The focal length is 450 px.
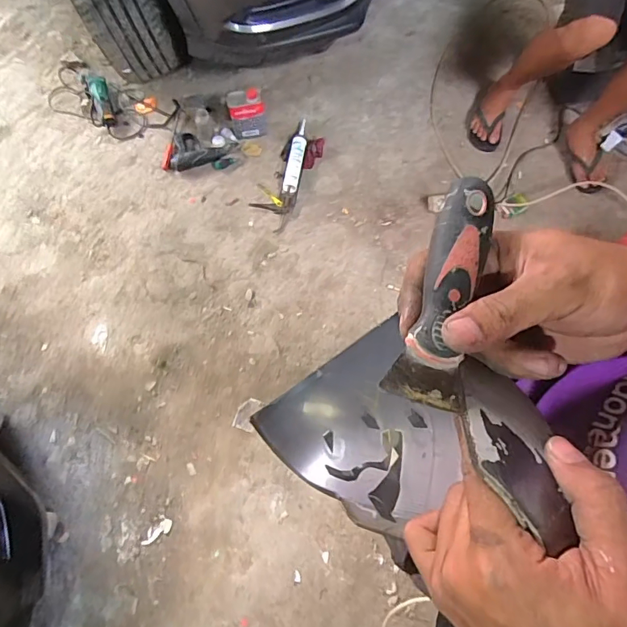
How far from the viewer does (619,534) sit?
0.646 ft

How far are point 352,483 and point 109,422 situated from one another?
1.19 metres

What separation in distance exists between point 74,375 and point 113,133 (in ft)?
3.04

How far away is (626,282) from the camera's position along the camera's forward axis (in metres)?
0.23

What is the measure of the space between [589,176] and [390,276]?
2.598 feet

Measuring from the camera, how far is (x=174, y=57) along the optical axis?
1645mm

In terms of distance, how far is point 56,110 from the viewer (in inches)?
70.79

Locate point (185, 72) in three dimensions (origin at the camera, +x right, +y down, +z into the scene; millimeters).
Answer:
(-493, -930, 1744)

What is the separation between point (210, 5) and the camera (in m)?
1.29

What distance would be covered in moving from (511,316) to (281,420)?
271 millimetres

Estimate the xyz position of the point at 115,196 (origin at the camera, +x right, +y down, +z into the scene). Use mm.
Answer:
(-721, -425, 1644)

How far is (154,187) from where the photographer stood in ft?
5.49

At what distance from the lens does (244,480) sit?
4.241ft

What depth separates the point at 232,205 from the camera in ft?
5.19

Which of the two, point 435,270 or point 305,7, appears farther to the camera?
point 305,7

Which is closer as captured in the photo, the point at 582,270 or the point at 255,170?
the point at 582,270

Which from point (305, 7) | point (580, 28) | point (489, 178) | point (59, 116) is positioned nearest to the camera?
point (580, 28)

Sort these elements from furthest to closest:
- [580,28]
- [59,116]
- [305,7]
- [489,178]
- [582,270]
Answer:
[59,116], [489,178], [305,7], [580,28], [582,270]

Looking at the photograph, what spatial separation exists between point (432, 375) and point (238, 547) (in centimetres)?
120.8

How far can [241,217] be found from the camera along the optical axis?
157.5 cm

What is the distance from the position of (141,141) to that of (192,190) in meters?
0.34

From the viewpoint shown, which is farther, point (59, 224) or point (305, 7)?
point (59, 224)

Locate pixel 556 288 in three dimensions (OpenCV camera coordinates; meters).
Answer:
(0.119, -0.012, 0.221)
